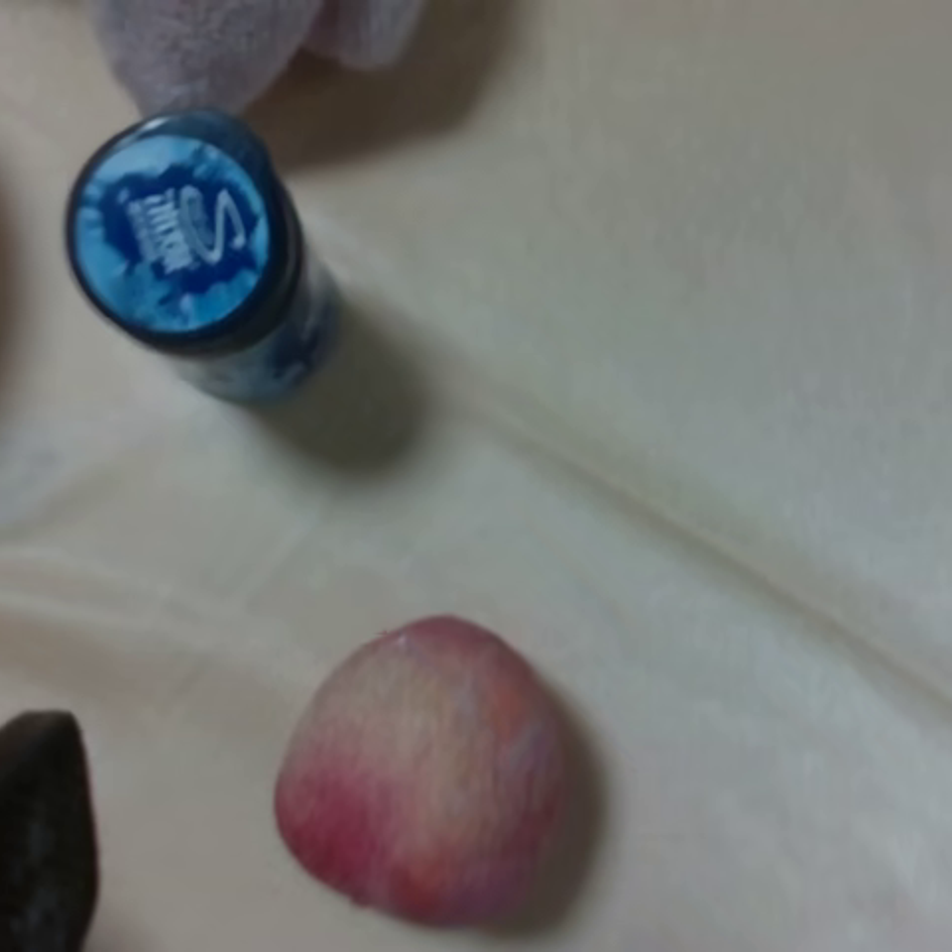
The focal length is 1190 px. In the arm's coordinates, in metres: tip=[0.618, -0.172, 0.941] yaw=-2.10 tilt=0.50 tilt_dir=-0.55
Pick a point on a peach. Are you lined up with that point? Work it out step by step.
Peach: at (425, 770)
Going straight down, the gripper lands at: (522, 687)
Error right in the image ≈ -0.023 m
Error up in the image ≈ -0.017 m
Image right, in the arm's axes = (cos(yaw), sin(yaw)) = (cos(-2.10), sin(-2.10)) = (-0.505, -0.863)
Image up, in the arm's axes = (-sin(yaw), cos(yaw)) = (0.863, -0.505)
Move = error right × image right + error up × image up = -0.023 × (-0.505, -0.863) + (-0.017) × (0.863, -0.505) = (-0.003, 0.028) m
Goal = tip + move = (0.618, -0.172) + (-0.003, 0.028) = (0.615, -0.144) m
Length of the move = √((-0.003)² + 0.028²) = 0.028 m
Lined up (within 0.02 m)? 0.028 ≥ 0.02, so no
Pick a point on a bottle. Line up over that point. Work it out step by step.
Bottle: at (189, 240)
Going straight down, the gripper lands at: (522, 687)
Error right in the image ≈ -0.070 m
Error up in the image ≈ 0.096 m
Image right, in the arm's axes = (cos(yaw), sin(yaw)) = (cos(-2.10), sin(-2.10)) = (-0.505, -0.863)
Image up, in the arm's axes = (-sin(yaw), cos(yaw)) = (0.863, -0.505)
Move = error right × image right + error up × image up = -0.070 × (-0.505, -0.863) + 0.096 × (0.863, -0.505) = (0.118, 0.012) m
Goal = tip + move = (0.618, -0.172) + (0.118, 0.012) = (0.736, -0.160) m
Length of the move = √(0.118² + 0.012²) = 0.119 m
Lined up already (within 0.02 m)? 0.119 ≥ 0.02, so no
